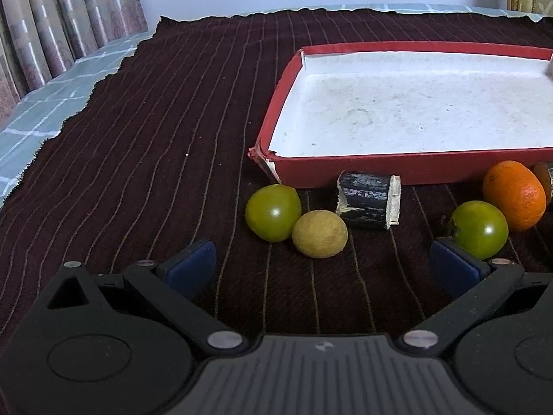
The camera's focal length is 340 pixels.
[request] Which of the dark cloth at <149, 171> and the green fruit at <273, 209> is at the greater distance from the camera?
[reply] The dark cloth.
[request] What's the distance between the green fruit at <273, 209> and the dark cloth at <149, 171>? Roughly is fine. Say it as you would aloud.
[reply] Fourteen centimetres.
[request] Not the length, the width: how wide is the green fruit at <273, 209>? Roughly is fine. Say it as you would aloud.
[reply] Three centimetres.
